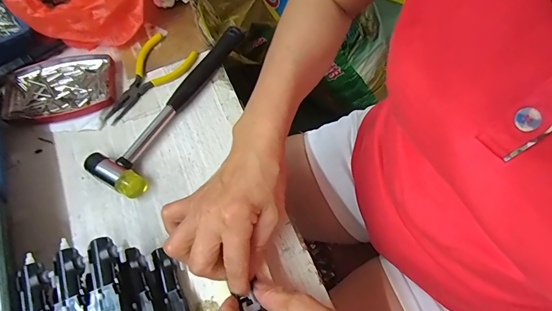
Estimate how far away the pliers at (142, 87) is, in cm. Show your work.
Opposite edges: (102, 125), (198, 53)
True span parallel to the image plane ~ 14.0 cm
Apparent span = sqrt((198 - 102)**2 + (125 - 53)**2) = 120 px
Focal length ~ 350 px
Distance = focal length * true span / apparent span = 350 * 14.0 / 120 = 40.8 cm
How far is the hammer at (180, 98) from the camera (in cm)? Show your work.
Opposite edges: (91, 174), (244, 35)
True span parallel to the image plane ~ 22.8 cm
Apparent span = sqrt((244 - 91)**2 + (174 - 35)**2) = 207 px
Distance = focal length * true span / apparent span = 350 * 22.8 / 207 = 38.6 cm
